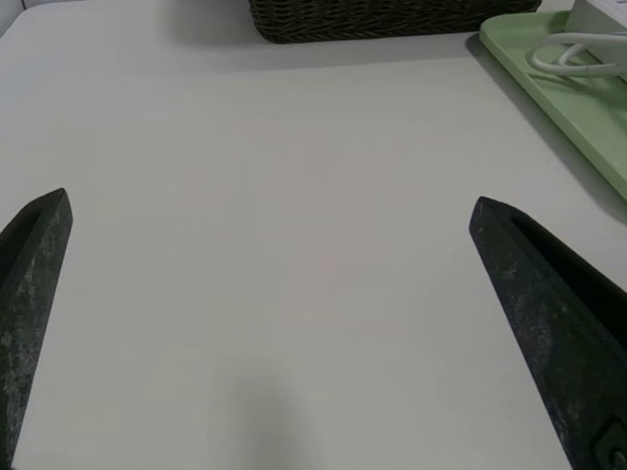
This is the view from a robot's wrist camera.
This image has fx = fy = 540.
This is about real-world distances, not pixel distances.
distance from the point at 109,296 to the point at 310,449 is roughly 12 cm
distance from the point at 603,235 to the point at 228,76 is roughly 27 cm
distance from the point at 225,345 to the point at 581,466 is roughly 15 cm
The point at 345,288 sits 25 cm from the camera.
